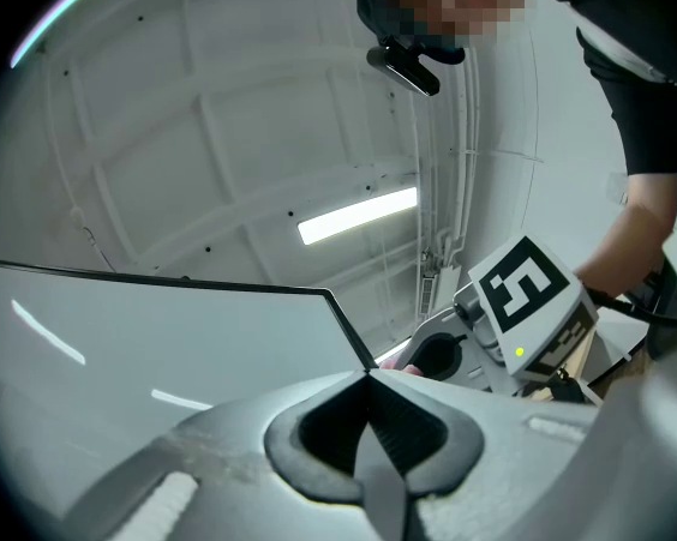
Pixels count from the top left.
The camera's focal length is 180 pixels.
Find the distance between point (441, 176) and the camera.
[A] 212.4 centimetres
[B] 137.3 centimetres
[A]
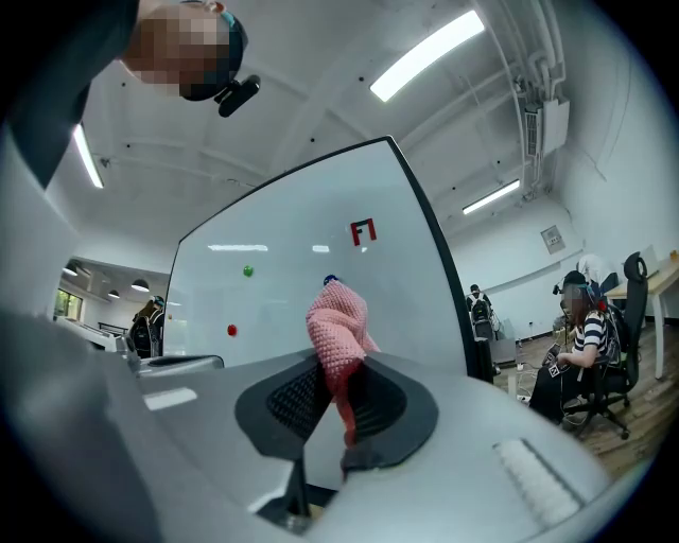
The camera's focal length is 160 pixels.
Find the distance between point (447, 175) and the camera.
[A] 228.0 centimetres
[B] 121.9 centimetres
[A]
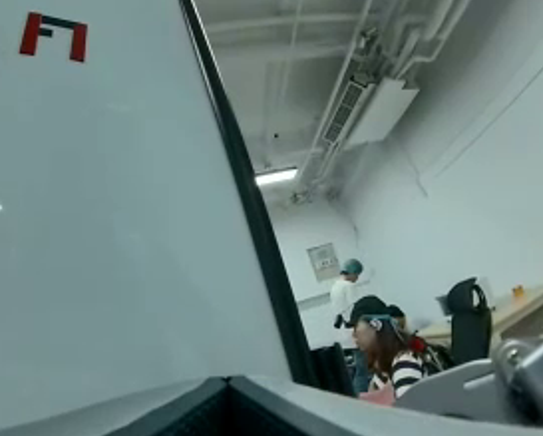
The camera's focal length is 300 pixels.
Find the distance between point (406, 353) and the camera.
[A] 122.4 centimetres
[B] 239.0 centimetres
[A]
